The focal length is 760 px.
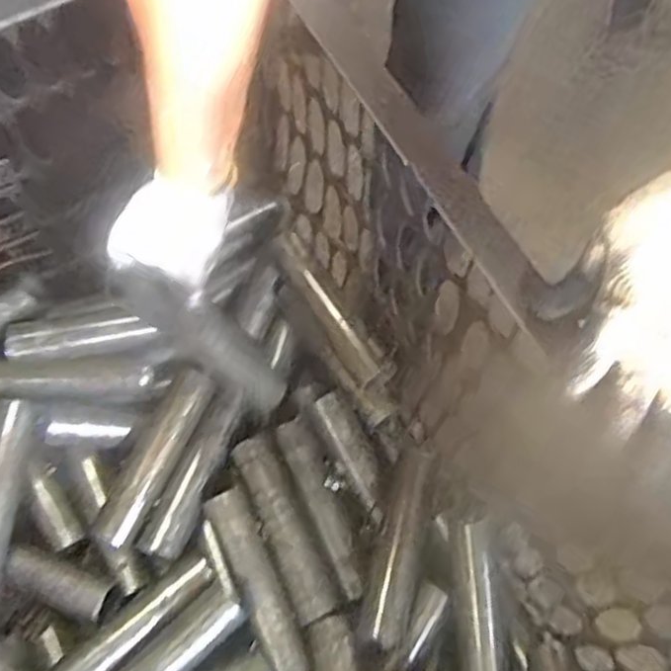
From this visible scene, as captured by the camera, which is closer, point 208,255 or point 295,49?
point 208,255

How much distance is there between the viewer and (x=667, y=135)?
49.77 inches

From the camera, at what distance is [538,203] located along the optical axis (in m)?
1.254

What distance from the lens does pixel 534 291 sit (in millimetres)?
444

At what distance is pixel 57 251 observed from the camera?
763 mm

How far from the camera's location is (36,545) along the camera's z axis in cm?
72.0

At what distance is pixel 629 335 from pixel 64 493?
0.596m

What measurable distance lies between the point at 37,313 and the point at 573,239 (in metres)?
0.865

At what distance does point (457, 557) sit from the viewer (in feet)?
2.270

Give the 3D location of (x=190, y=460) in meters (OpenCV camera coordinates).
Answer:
(-0.148, 0.126, 0.759)

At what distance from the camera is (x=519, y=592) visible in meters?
0.710

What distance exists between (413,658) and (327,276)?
37.4 cm

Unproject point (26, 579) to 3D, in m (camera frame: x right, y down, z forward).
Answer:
(-0.291, 0.229, 0.698)

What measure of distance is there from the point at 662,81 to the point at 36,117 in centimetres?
105.4

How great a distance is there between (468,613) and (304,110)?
18.32 inches

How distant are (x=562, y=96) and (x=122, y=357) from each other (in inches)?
34.06

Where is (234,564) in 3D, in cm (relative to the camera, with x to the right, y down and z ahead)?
(-9.7, 21.8, 71.5)

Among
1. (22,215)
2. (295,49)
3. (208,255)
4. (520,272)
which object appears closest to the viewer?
(520,272)

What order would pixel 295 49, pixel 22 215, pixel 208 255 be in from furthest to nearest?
pixel 22 215
pixel 295 49
pixel 208 255

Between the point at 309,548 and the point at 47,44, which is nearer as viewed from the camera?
the point at 47,44

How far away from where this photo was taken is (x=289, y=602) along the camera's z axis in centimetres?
70.7

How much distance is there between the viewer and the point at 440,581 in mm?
714

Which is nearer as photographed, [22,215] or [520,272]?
[520,272]
